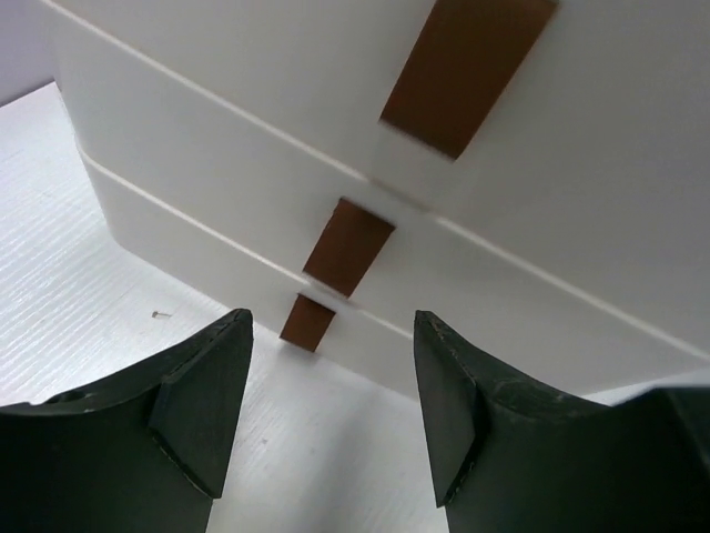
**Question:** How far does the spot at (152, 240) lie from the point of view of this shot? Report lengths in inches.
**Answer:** 8.8 in.

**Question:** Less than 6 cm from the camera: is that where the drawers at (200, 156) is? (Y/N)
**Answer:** N.

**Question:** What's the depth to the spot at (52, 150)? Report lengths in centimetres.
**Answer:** 26.8 cm.

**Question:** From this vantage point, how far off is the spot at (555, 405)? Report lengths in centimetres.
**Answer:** 6.8 cm.

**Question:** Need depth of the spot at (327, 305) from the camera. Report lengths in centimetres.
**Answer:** 20.1 cm.

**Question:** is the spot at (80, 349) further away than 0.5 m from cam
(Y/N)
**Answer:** N.

